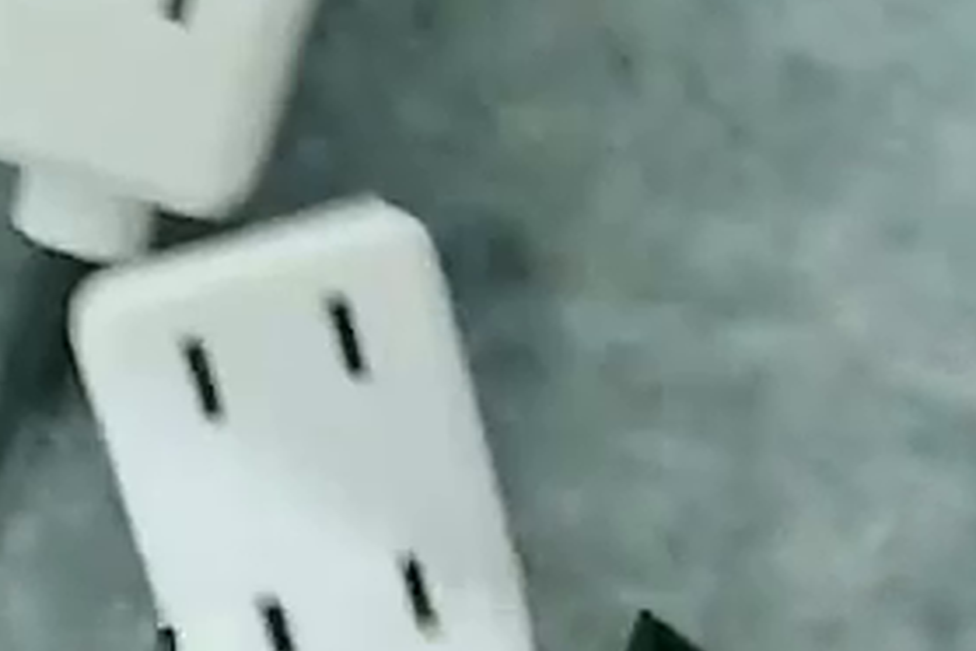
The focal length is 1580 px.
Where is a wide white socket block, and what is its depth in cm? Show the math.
Location: (295, 596)
Edges: (159, 598), (498, 498)
Apparent size = sqrt((498 - 159)**2 + (598 - 498)**2) = 353 px
Physical size ~ 2.8 cm
Distance from the camera = focal length * physical size / apparent size = 1580 * 2.8 / 353 = 12.5 cm
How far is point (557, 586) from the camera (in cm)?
12.9
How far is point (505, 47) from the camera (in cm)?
11.4
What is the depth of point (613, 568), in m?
0.13
